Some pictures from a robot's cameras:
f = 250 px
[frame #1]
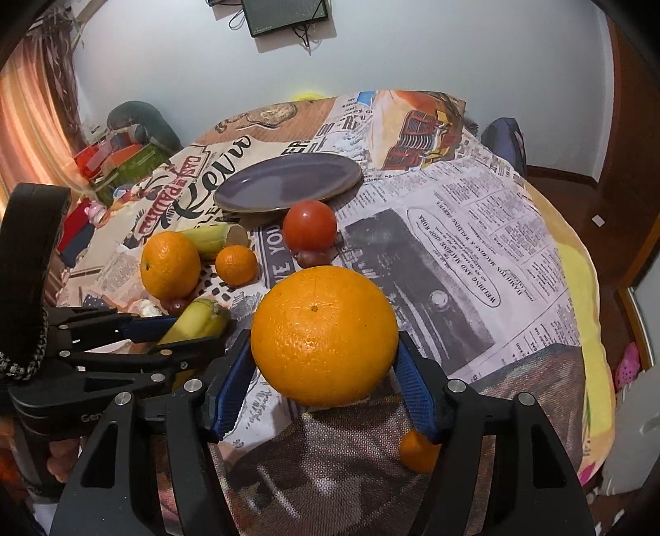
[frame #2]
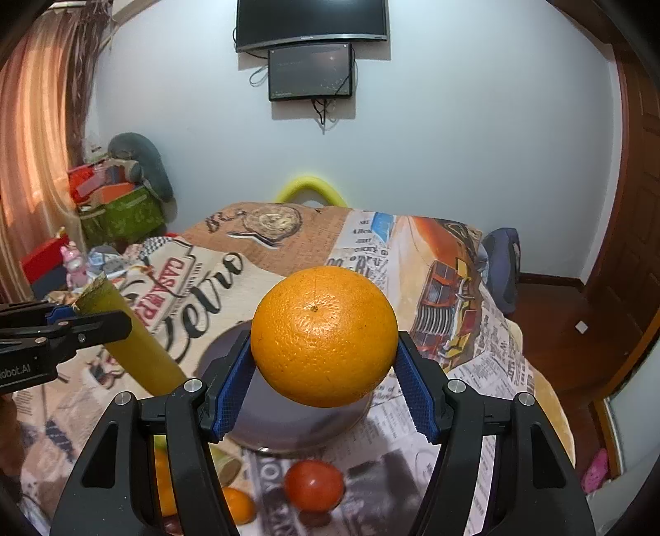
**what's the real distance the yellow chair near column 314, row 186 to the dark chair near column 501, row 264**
Just about 1040 millimeters.

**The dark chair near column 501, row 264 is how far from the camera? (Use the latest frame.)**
Maybe 1063 millimeters.

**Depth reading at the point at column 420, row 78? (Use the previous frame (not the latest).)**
Maybe 952 millimeters.

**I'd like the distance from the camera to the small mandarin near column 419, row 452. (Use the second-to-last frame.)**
95 millimeters or so.

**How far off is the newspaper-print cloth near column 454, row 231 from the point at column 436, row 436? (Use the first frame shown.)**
My estimate is 201 millimeters.

